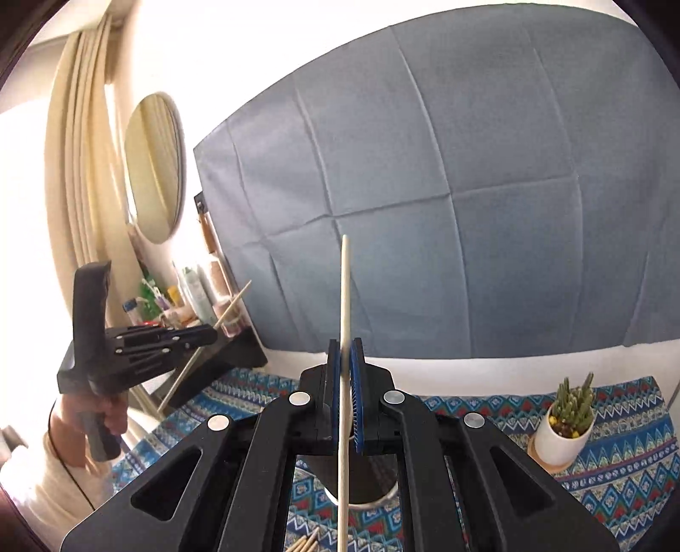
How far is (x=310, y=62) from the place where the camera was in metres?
0.342

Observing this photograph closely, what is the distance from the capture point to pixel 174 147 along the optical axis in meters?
0.580

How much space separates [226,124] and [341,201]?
0.352 meters

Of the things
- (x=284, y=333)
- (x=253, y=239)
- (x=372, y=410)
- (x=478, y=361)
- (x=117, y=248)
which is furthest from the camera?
(x=117, y=248)

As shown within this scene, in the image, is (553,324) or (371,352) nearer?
(553,324)

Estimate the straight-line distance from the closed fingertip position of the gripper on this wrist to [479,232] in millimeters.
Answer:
318

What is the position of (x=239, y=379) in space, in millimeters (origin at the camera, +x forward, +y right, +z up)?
(602, -255, -247)

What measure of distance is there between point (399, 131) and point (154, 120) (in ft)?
2.677

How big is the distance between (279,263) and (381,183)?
0.961ft

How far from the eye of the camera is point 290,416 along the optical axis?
0.070 m

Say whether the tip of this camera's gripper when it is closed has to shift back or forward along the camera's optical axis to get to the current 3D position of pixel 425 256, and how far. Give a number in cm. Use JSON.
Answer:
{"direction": "forward", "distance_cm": 27.3}

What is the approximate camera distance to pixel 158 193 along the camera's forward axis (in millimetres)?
714

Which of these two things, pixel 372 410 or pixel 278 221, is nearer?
pixel 372 410

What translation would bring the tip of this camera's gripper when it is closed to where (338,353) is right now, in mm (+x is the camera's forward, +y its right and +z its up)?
(-19, -2, 6)

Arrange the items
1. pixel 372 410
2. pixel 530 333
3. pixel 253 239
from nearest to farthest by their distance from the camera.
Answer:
pixel 372 410, pixel 530 333, pixel 253 239

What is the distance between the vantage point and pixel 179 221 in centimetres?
72.1

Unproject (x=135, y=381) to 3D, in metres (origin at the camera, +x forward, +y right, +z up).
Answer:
(0.150, -0.162, -0.078)

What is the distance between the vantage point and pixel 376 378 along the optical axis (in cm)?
9.3

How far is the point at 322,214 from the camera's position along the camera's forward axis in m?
0.464

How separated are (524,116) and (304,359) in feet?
2.306

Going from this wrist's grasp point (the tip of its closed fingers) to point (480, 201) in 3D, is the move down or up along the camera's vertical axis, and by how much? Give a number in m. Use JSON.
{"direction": "up", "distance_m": 0.153}

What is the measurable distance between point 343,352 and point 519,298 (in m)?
0.368

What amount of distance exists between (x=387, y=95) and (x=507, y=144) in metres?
0.192

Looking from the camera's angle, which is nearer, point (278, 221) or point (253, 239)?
point (278, 221)

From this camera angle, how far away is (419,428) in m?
0.063

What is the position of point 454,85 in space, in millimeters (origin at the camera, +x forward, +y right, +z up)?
(267, 165, 283)

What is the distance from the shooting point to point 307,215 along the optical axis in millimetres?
481
